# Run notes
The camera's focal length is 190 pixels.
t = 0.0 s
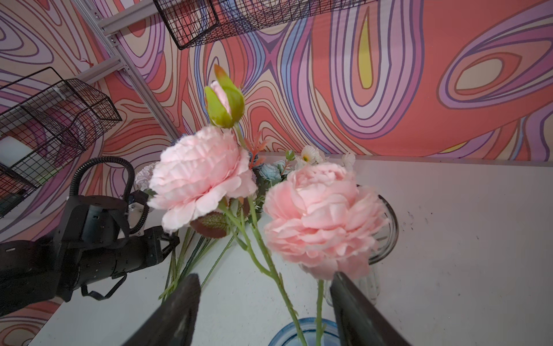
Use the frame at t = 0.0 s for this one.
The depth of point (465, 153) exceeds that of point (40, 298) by 0.229 m.
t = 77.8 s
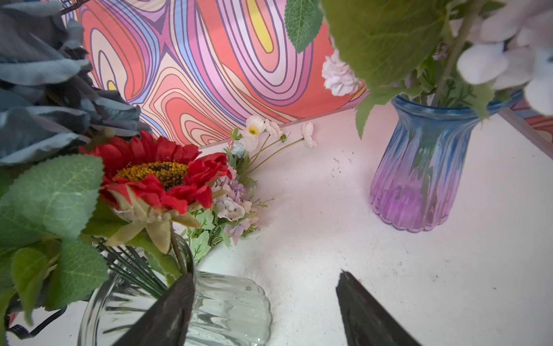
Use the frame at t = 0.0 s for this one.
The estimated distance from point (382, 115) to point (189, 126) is 0.695 m.
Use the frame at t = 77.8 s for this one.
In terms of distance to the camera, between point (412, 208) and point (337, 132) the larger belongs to point (337, 132).
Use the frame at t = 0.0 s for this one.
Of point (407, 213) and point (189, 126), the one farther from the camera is point (189, 126).
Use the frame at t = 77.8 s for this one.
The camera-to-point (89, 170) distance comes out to 0.095 m.
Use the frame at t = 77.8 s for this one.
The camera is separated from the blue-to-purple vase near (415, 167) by 0.226 m.
